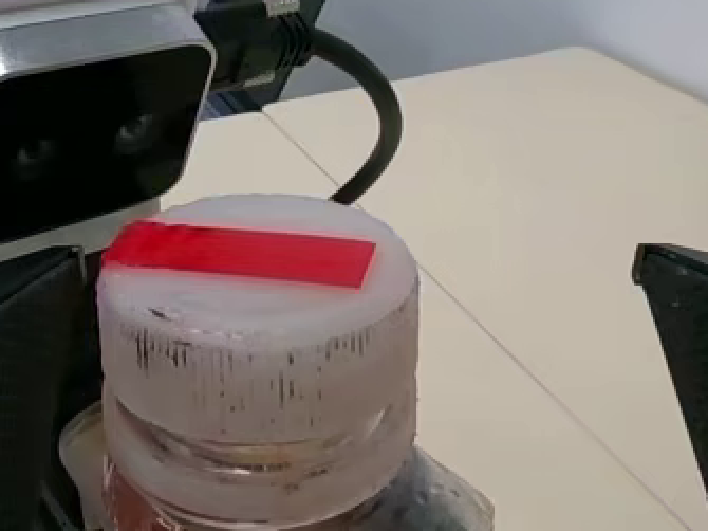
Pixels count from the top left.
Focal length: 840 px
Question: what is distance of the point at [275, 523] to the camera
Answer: ~0.088 metres.

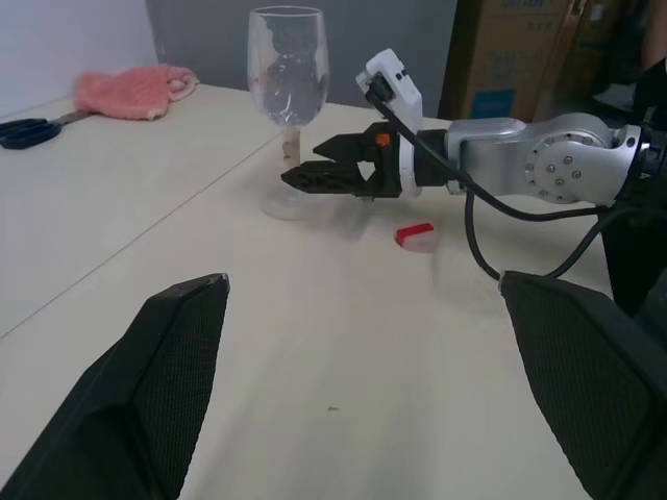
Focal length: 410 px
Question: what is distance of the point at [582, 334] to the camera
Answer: ~0.073 metres.

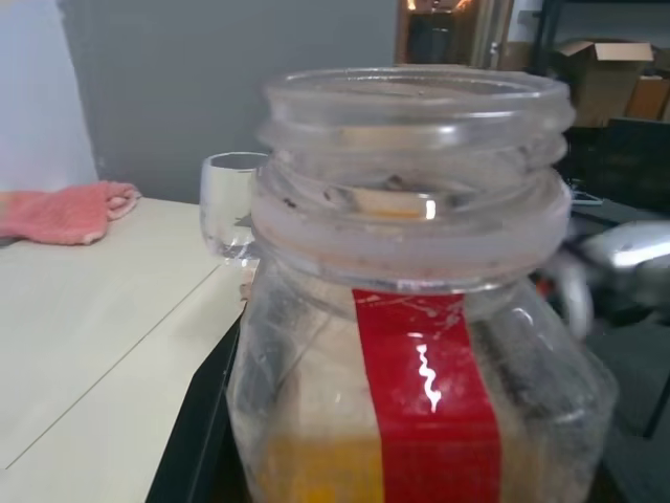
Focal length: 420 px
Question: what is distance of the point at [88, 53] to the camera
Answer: ~0.675 metres.

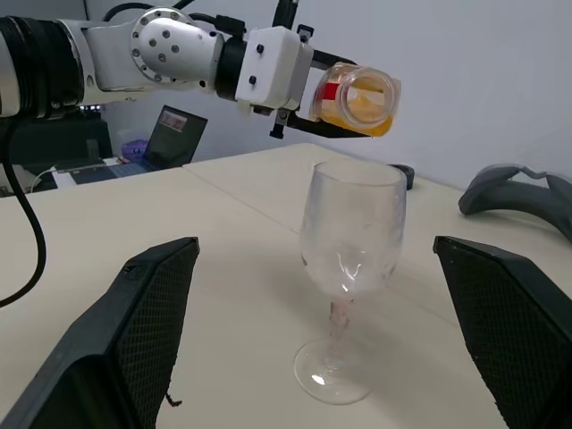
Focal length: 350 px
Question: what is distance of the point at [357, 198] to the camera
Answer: ~0.203 metres.

